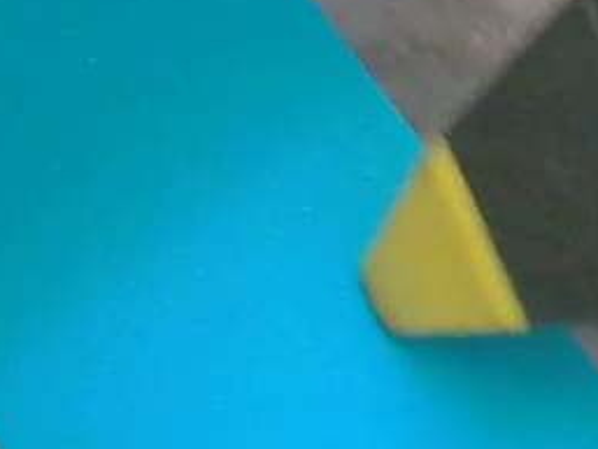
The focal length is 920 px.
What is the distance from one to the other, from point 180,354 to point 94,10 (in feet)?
0.227

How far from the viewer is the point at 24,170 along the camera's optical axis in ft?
0.610

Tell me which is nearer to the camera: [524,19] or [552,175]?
[552,175]

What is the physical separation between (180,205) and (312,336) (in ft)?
0.118

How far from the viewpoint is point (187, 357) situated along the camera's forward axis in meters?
0.180

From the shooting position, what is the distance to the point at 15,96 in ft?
0.619

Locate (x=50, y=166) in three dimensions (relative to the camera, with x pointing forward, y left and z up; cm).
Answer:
(18.6, 4.6, 1.0)

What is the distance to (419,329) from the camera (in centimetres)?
16.9

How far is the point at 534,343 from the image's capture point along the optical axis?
7.31 inches

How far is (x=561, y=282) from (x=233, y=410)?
0.070 meters

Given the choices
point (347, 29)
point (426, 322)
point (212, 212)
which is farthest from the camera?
point (347, 29)

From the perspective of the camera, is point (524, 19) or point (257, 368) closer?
point (257, 368)

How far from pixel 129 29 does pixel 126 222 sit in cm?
3.9

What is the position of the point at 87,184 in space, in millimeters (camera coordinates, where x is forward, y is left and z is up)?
(186, 39, 7)

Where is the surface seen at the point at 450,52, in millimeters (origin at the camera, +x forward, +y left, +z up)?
(230, -38, 43)

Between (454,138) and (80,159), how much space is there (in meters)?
0.075

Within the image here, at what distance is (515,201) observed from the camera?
148mm

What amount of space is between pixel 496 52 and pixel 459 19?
12 mm

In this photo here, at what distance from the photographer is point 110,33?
0.193 meters

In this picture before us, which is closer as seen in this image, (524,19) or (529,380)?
(529,380)

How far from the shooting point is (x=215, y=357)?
18.1 centimetres

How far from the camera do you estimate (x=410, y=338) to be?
0.185m

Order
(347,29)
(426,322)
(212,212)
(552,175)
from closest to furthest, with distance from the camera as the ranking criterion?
(552,175) → (426,322) → (212,212) → (347,29)
